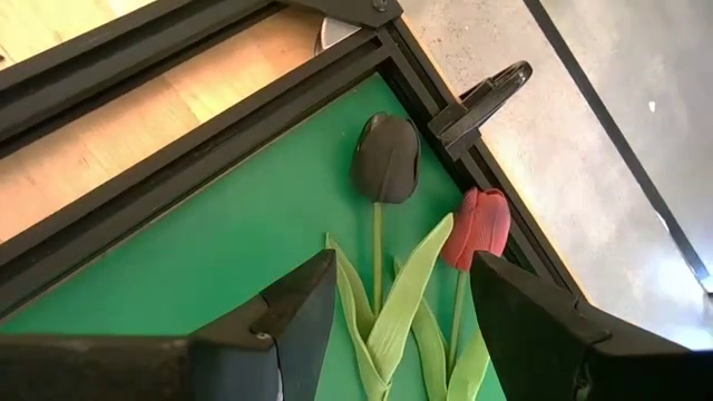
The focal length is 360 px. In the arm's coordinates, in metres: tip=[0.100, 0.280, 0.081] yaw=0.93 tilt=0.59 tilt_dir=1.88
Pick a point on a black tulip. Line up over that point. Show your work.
Black tulip: at (386, 158)
Going straight down, the gripper lands at: (320, 260)
Offset right in the image: about 0.027 m
Offset up in the image: about 0.050 m
Image right, in the arm's axes = (cos(yaw), sin(yaw)) = (cos(0.93), sin(0.93)) = (0.598, 0.802)
Image up, in the arm's axes = (-sin(yaw), cos(yaw)) = (-0.802, 0.598)
Move = offset right * image right + offset up * image up = 0.027 * (0.598, 0.802) + 0.050 * (-0.802, 0.598) = (-0.024, 0.052) m
Target = tip + move = (0.100, 0.280) + (-0.024, 0.052) = (0.076, 0.332) m
Distance to move = sqrt((-0.024)^2 + 0.052^2) = 0.057 m
Lined up before moving (within 0.02 m)? 0.057 >= 0.02, so no
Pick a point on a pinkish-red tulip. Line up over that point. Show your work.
Pinkish-red tulip: at (479, 223)
Going straight down, the gripper lands at: (320, 260)
Offset right in the image: about 0.077 m
Offset up in the image: about 0.019 m
Image right, in the arm's axes = (cos(yaw), sin(yaw)) = (cos(0.93), sin(0.93)) = (0.598, 0.802)
Image up, in the arm's axes = (-sin(yaw), cos(yaw)) = (-0.802, 0.598)
Move = offset right * image right + offset up * image up = 0.077 * (0.598, 0.802) + 0.019 * (-0.802, 0.598) = (0.031, 0.073) m
Target = tip + move = (0.100, 0.280) + (0.031, 0.073) = (0.131, 0.353) m
Distance to move = sqrt(0.031^2 + 0.073^2) = 0.079 m
Lined up before moving (within 0.02 m)? 0.079 >= 0.02, so no
